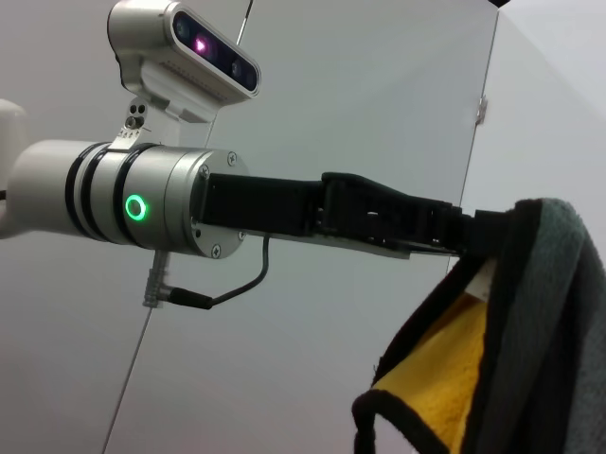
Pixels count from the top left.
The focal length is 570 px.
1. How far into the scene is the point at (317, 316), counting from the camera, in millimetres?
743 millimetres or so.
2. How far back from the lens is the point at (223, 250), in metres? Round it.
Estimated at 0.33 metres.
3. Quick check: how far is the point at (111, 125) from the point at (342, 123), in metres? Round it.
approx 0.31 metres
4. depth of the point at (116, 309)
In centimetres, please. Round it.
Close to 63 centimetres.
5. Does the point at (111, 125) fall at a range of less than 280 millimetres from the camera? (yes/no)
no
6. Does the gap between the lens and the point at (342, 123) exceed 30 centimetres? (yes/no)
yes
